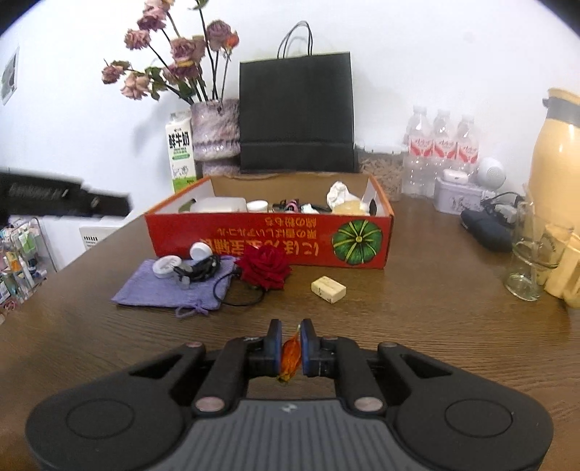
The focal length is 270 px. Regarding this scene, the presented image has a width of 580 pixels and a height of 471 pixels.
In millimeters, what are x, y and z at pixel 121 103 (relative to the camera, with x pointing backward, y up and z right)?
(-661, 534, -574)

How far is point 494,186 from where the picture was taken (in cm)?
48.3

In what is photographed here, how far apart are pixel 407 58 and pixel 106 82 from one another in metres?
0.730

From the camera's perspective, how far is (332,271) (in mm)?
315

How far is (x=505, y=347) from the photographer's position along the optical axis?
7.30 inches

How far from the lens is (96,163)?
80.1cm

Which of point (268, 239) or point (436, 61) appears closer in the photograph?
point (268, 239)

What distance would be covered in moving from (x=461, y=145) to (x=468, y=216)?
8.05 inches

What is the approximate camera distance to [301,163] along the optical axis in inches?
21.42

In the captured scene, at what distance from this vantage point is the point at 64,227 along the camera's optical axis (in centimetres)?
103.8

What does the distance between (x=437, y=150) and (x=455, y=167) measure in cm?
5.7

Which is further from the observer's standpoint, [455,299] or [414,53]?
[414,53]

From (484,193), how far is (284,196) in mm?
465

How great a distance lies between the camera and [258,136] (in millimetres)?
538

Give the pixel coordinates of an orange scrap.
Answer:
(290, 356)

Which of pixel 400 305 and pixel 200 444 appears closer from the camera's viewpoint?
pixel 200 444

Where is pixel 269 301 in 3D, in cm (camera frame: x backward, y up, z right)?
(-27.1, -4.1, -2.2)

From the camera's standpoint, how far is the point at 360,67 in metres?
0.489
